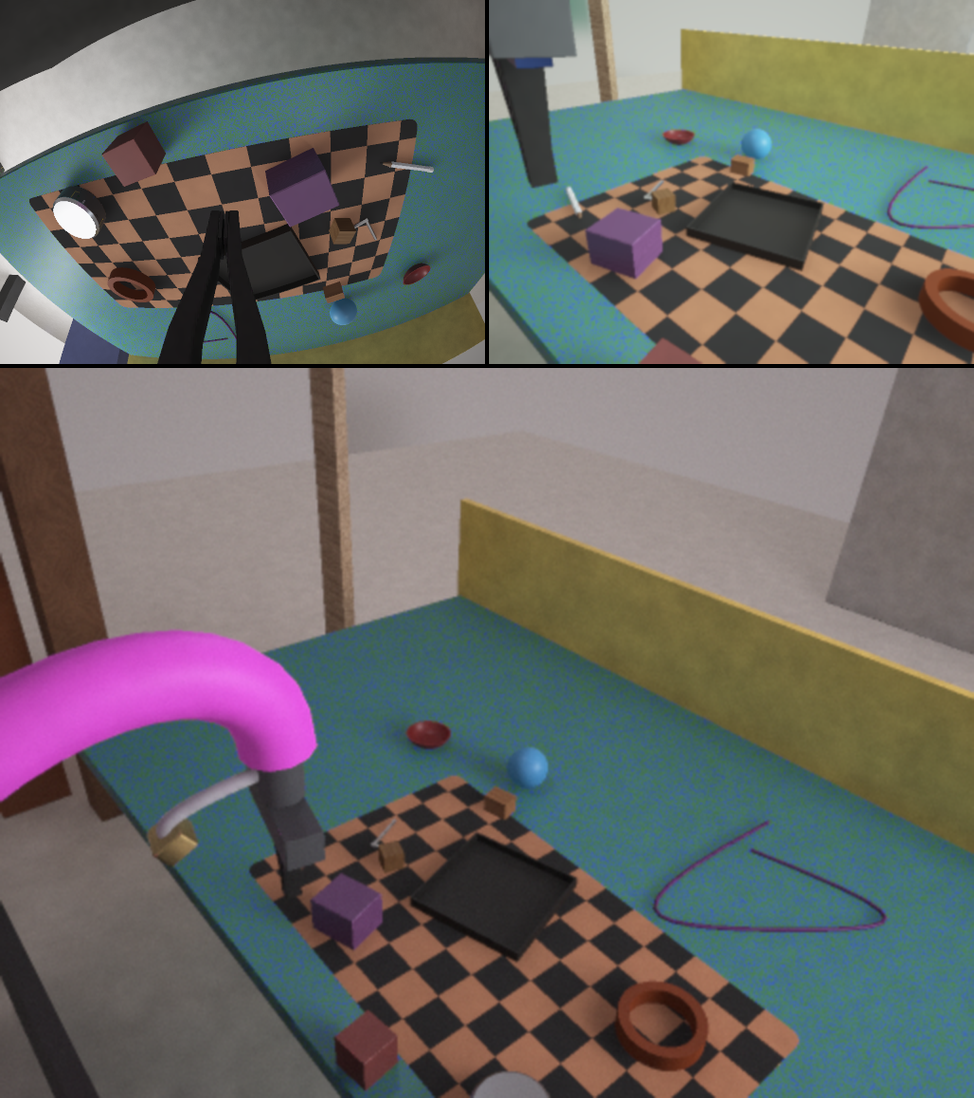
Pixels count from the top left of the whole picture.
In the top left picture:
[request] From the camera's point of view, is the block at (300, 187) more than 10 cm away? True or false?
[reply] true
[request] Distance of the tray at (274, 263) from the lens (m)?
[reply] 0.416 m
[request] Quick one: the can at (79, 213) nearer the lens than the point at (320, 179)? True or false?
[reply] false
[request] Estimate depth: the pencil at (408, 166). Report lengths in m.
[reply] 0.298 m
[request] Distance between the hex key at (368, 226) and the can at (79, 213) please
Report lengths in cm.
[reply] 44.7 cm
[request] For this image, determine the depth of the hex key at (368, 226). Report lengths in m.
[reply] 0.368 m
